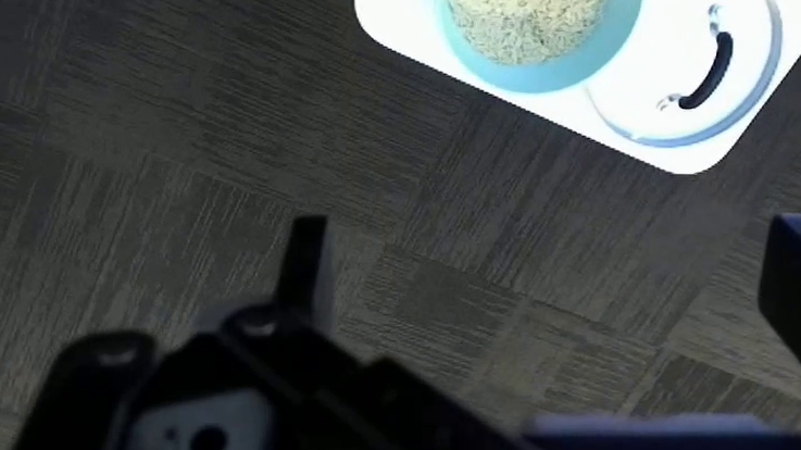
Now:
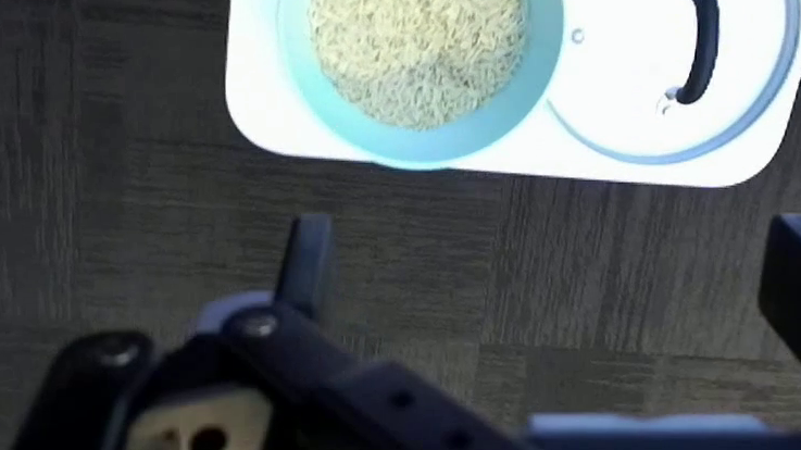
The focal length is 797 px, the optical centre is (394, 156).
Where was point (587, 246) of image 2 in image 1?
[502, 191]
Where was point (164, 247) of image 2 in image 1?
[144, 74]
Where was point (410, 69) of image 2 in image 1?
[506, 17]
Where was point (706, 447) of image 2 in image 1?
on the gripper
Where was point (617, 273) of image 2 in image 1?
[518, 221]
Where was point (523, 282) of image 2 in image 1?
[440, 204]
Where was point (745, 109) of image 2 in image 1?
[709, 125]
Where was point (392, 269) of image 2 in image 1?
[337, 158]
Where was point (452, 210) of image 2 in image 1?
[405, 126]
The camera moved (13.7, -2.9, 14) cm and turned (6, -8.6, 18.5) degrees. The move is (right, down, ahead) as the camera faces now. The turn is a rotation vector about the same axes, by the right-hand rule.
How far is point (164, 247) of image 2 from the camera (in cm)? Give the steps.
Match in image 1: (144, 74)
Lens distortion: small
Without the rotation = (144, 74) rotated by (-6, 8.6, -18.5) degrees = (269, 220)
Disparity in x = 269 - 164 = 105 px
Pixels from centre = 269 - 394 = -125 px
Depth = (focal length * move right - pixels from centre * move ahead) / disparity = (797 * 13.7 - (-125) * 14) / 105 = (10918.9 - (-1750)) / 105 = 12668.9 / 105 = 120.7 cm
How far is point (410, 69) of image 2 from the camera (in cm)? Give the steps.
Match in image 1: (506, 17)
Lens distortion: small
Without the rotation = (506, 17) rotated by (-6, 8.6, -18.5) degrees = (589, 50)
Disparity in x = 589 - 410 = 179 px
Pixels from centre = 589 - 394 = 195 px
Depth = (focal length * move right - pixels from centre * move ahead) / disparity = (797 * 13.7 - 195 * 14) / 179 = (10918.9 - 2730) / 179 = 8188.9 / 179 = 45.7 cm
